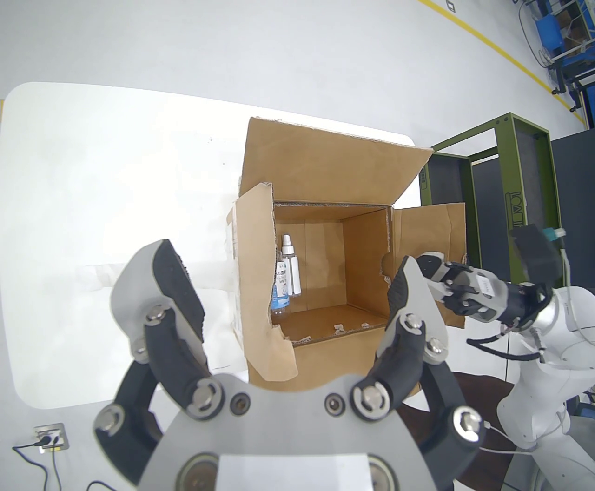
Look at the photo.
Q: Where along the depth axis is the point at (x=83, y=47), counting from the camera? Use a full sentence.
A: The point at (x=83, y=47) sits 83.0 centimeters from the camera.
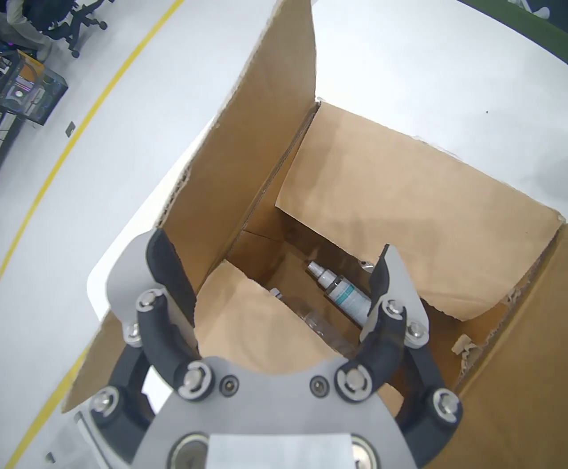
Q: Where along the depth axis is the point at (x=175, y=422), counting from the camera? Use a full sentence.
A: The point at (x=175, y=422) sits 5.1 centimeters from the camera.
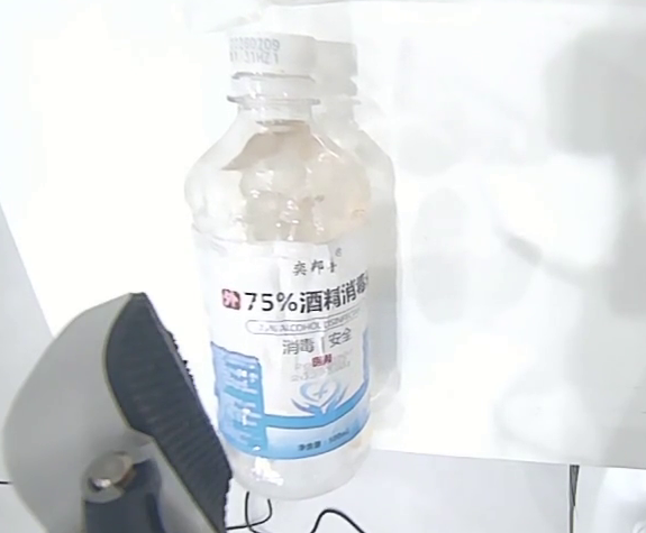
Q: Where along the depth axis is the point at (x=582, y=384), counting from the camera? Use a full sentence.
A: The point at (x=582, y=384) sits 22.4 centimeters from the camera.
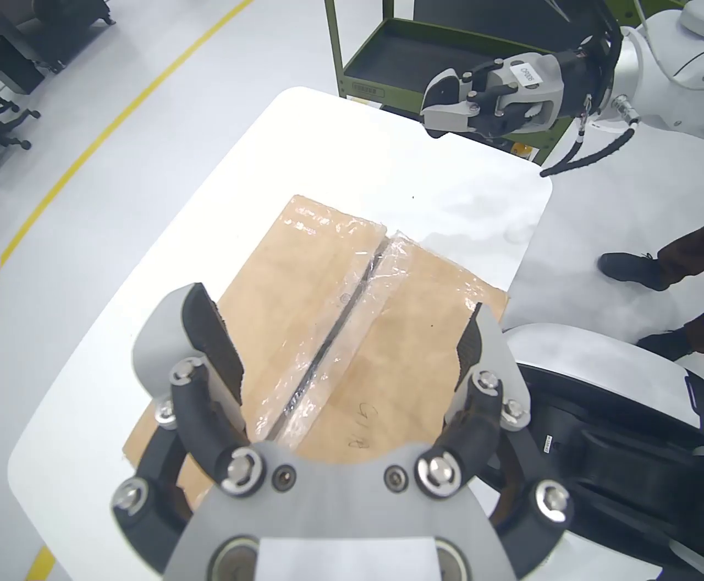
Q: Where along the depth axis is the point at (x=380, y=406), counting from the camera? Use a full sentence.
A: The point at (x=380, y=406) sits 21.0 centimeters from the camera.
